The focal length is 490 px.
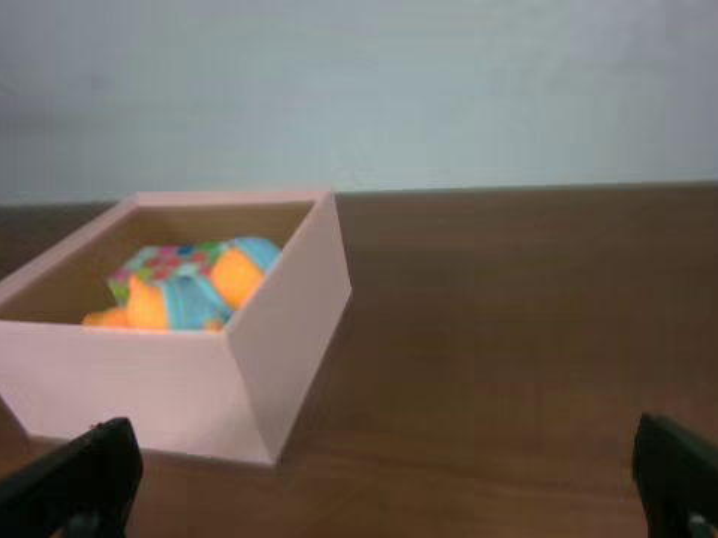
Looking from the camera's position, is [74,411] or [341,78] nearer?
[74,411]

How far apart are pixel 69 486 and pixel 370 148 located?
56.2cm

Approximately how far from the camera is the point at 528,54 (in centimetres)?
50.8

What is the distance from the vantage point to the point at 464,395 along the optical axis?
32.0 cm

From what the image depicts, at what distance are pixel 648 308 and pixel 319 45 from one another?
435 mm

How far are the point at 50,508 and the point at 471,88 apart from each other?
21.73 inches

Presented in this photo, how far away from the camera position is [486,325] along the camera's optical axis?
1.238ft

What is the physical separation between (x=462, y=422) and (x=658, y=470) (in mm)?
225

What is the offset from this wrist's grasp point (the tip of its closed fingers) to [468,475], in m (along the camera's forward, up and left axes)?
(0.174, -0.081, -0.059)

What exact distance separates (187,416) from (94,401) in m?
0.06

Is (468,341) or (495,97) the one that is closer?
(468,341)

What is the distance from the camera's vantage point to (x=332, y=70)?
56.5 centimetres

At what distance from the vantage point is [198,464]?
301mm

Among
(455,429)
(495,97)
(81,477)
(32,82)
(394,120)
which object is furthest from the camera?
(32,82)

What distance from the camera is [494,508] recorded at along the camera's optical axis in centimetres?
24.9

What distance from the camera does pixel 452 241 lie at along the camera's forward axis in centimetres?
49.8

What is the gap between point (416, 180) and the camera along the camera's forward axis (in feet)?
2.01

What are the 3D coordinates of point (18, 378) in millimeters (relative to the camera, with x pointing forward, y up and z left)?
(300, -67, 207)

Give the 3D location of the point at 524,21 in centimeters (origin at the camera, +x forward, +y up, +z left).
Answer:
(49.4, 25.7, -17.2)

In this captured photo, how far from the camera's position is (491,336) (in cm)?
36.4

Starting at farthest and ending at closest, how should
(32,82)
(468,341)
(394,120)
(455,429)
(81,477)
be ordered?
(32,82) > (394,120) > (468,341) > (455,429) > (81,477)

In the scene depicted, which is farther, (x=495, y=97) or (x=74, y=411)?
(x=495, y=97)

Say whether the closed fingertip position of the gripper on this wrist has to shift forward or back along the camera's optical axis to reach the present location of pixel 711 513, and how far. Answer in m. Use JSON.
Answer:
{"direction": "back", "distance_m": 0.024}

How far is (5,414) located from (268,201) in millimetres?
254

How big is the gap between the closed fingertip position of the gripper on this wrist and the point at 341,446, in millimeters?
217

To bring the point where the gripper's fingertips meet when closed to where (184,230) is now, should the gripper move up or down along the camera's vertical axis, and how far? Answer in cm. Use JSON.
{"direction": "up", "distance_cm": 6.9}

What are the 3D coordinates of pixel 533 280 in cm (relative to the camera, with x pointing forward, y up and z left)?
(42.0, -1.0, -15.3)
